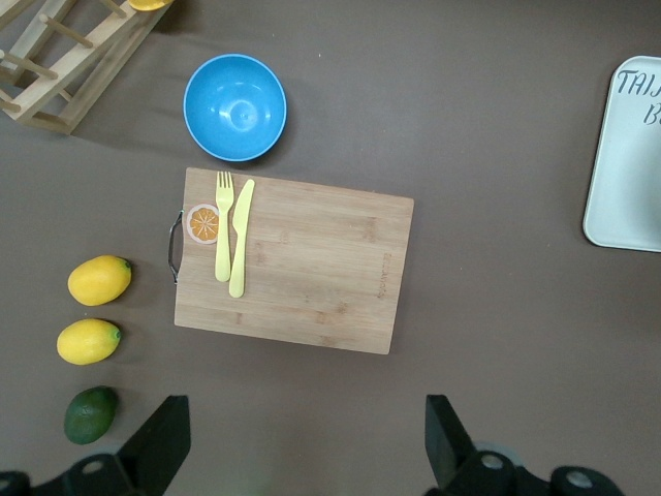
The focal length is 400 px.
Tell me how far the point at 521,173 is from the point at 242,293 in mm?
443

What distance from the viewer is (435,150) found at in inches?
22.58

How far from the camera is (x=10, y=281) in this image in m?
0.605

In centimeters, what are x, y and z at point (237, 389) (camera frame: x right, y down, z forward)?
(-15.2, 21.5, 62.8)

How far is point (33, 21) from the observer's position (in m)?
0.544

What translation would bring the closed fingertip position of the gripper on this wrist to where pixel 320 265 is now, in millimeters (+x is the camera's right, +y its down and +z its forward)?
(-9, -44, 419)

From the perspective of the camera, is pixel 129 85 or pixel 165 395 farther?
pixel 165 395

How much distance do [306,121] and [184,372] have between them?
42.6 centimetres

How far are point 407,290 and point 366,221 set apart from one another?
12.4cm

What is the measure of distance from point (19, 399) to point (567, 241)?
88.6cm

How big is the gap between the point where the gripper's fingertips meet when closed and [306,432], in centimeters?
52.6

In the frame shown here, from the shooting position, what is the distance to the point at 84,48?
0.491m

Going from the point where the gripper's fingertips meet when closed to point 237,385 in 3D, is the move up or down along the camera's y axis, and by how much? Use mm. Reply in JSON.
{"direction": "down", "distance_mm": 147}

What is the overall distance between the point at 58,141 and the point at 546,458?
2.938 ft

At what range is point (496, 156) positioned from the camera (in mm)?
574

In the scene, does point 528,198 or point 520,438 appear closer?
point 528,198

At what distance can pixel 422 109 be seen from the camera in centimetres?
56.5

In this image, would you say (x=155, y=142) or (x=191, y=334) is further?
(x=191, y=334)

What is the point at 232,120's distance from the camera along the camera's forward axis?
1.826ft

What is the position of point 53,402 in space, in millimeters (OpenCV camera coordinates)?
(-449, 240, 634)

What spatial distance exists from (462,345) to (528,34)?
1.496 feet

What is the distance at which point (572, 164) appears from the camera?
57.5 cm

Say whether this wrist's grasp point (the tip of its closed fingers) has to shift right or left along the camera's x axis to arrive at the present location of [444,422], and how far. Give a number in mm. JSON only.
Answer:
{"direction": "right", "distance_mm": 46}

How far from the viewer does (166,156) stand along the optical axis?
22.72 inches

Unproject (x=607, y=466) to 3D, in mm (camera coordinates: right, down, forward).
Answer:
(443, 346, 643)
